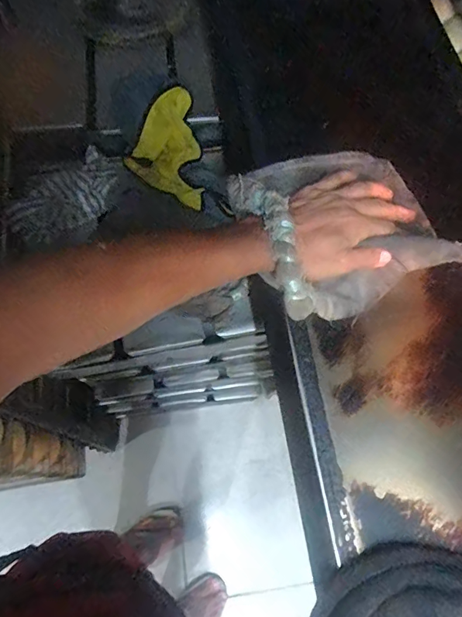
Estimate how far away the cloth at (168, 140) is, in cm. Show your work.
Edges: (178, 85), (178, 202)
Physical span ≈ 21.0 cm
Span in the image = 202 − 85 = 117 px
Focal length ≈ 430 px
Depth = focal length × physical span / span in the image = 430 × 21.0 / 117 = 77.2 cm
